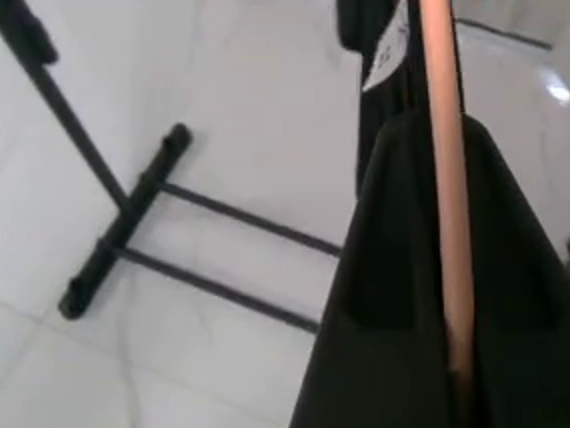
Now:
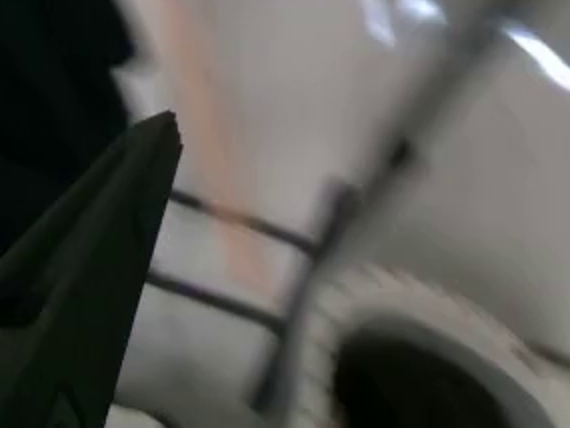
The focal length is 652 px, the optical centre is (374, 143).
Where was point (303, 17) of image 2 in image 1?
[486, 104]
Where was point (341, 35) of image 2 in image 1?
[523, 119]
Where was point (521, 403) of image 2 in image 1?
out of view
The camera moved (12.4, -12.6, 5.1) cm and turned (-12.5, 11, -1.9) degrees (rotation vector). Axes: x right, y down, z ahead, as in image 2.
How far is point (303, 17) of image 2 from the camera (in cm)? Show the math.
In image 1: (486, 104)
Lens distortion: small
Corrected for the turn = (486, 104) rotated by (12.5, -11, 1.9) degrees = (365, -40)
Shift in x = 365 - 303 = 62 px
Pixels from centre = 365 - 374 = -9 px
Depth = (focal length · move right - pixels from centre · move ahead) / shift = (652 · 12.4 - (-9) · 5.1) / 62 = (8084.8 - (-45.9)) / 62 = 8130.7 / 62 = 131.1 cm
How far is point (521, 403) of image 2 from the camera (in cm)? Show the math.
In image 1: out of view, so can't triangulate
Depth by eye ≈ 87.5 cm
